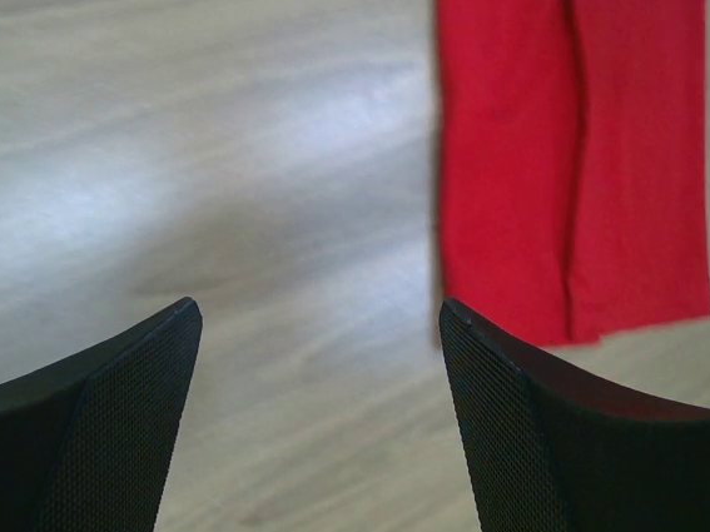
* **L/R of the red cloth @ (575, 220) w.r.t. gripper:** right
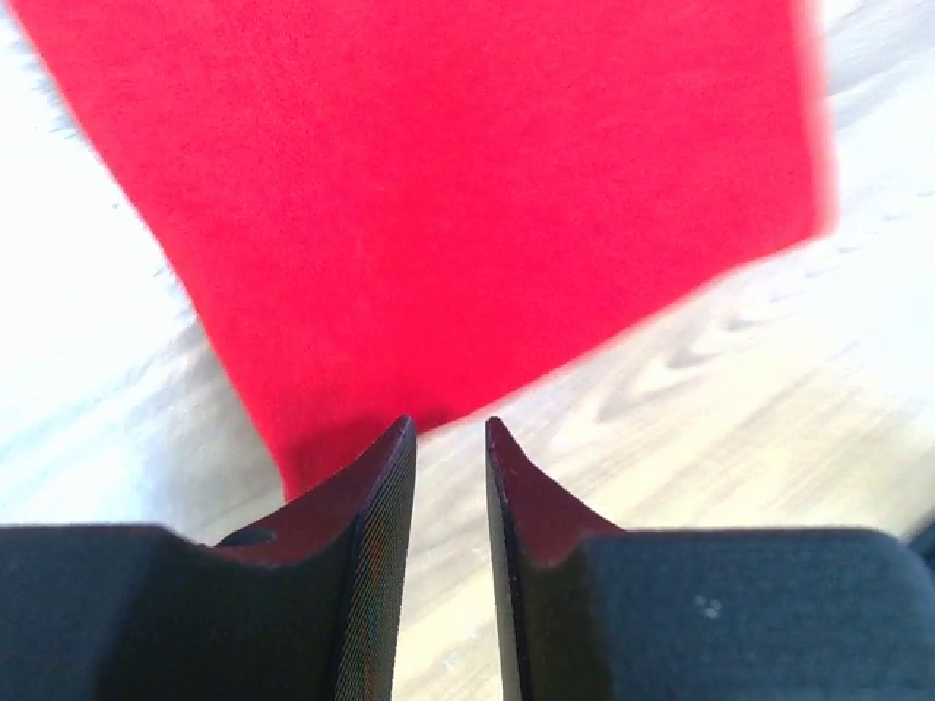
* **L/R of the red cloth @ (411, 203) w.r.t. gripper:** left
